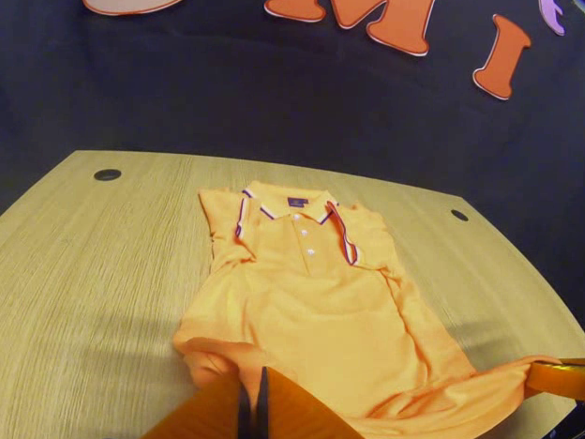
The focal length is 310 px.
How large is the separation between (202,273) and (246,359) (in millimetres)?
237

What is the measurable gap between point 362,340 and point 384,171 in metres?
0.569

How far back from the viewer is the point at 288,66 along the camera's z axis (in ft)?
1.825

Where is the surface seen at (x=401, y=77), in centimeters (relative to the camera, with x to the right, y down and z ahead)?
(25.7, -36.8, 58.1)

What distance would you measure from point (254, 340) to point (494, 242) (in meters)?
0.697

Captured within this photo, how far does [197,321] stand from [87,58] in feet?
2.090

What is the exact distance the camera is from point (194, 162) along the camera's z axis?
64.1cm

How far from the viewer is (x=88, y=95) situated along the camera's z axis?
1.640ft

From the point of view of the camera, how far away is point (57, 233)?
0.347 metres

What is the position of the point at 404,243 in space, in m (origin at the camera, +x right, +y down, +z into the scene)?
(0.212, 0.046, 0.535)

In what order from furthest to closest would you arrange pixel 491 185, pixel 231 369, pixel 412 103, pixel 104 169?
pixel 491 185
pixel 412 103
pixel 104 169
pixel 231 369

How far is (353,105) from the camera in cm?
63.5

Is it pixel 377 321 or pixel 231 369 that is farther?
pixel 377 321

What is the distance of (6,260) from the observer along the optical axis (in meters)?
0.268

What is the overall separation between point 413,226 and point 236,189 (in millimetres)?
379

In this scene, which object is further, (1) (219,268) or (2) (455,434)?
(1) (219,268)

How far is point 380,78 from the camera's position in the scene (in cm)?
59.0

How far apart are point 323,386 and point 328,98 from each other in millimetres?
614

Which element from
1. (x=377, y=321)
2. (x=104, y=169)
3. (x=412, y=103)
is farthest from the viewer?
(x=412, y=103)

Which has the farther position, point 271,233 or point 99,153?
point 99,153

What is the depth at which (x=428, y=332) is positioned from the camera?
0.339m

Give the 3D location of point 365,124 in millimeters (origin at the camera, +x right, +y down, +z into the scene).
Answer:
(177, -258, 670)

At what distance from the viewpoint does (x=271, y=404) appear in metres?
0.098
